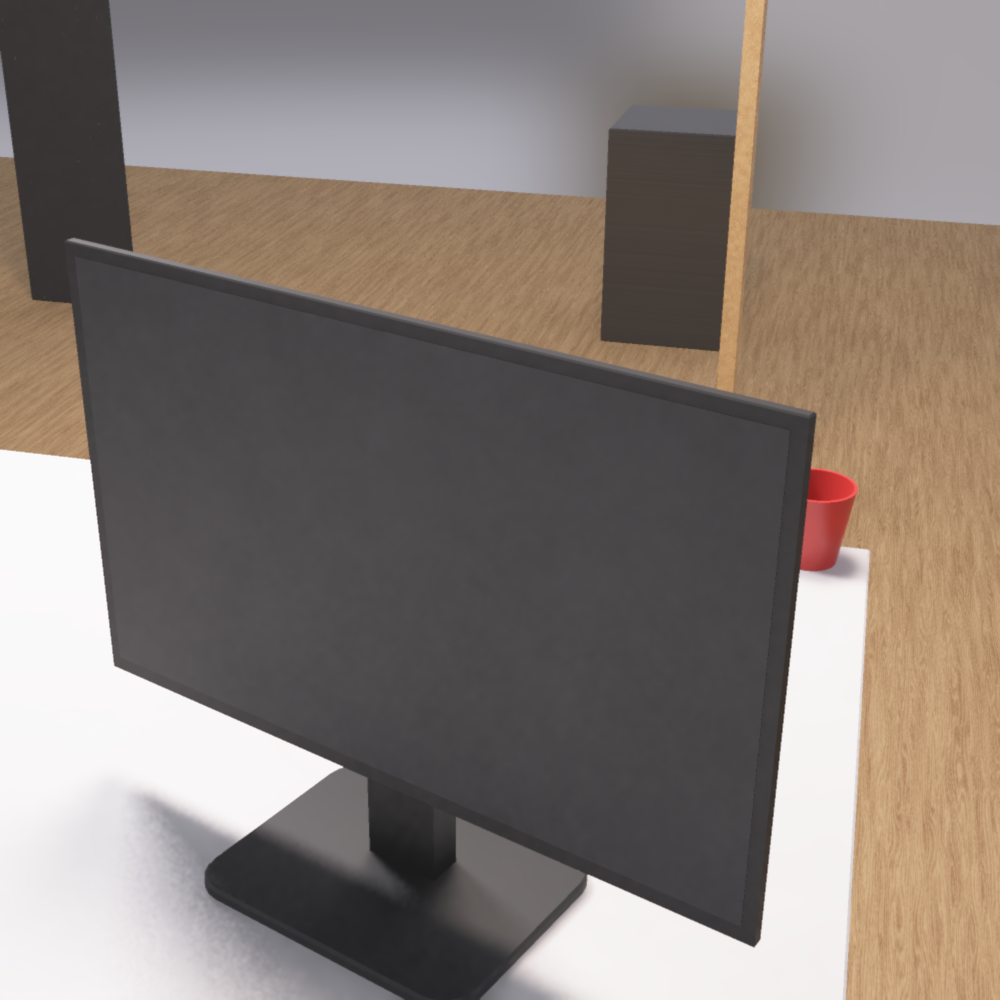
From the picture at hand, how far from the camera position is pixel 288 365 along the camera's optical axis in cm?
89.4

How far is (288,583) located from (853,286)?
409.5 cm

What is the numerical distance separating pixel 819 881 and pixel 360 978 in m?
0.32

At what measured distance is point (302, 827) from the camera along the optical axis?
3.444ft

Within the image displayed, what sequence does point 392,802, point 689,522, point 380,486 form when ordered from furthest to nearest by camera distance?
1. point 392,802
2. point 380,486
3. point 689,522

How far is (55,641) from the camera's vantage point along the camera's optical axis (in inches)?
51.00

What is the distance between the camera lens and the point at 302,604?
96.3cm

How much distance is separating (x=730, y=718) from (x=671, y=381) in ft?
0.61

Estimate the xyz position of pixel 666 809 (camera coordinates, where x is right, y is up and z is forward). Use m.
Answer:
(0.094, -0.174, 0.845)

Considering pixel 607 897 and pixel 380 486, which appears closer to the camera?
pixel 380 486

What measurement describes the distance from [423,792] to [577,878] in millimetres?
128

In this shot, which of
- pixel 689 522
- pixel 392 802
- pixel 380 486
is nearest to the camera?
pixel 689 522

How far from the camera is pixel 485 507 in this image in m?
0.84

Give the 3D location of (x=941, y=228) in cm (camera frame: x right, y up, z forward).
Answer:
(160.1, 98.5, 544.8)

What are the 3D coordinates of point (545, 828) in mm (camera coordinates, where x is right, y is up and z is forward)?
(27, -198, 906)

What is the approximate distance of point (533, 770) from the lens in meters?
0.90

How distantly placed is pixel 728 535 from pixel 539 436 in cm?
11.7

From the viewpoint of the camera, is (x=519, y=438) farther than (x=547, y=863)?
No

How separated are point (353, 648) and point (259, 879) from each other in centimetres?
17.9

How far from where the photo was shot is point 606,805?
87.1 centimetres

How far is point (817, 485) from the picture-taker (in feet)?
4.77

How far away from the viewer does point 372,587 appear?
920 millimetres
